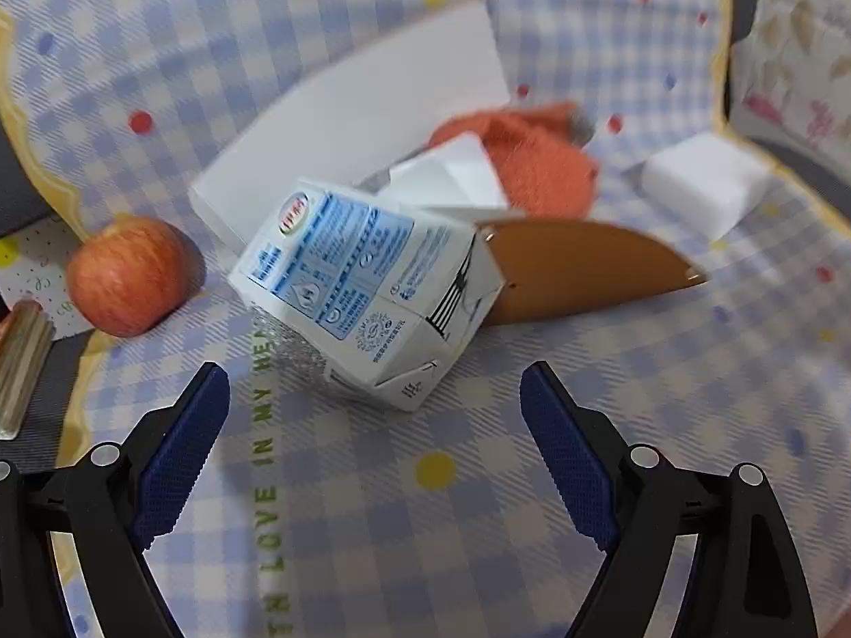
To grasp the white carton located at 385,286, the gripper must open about 6.4 centimeters.
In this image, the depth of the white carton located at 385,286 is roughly 14.7 centimeters.
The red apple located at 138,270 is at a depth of 21.6 centimeters.
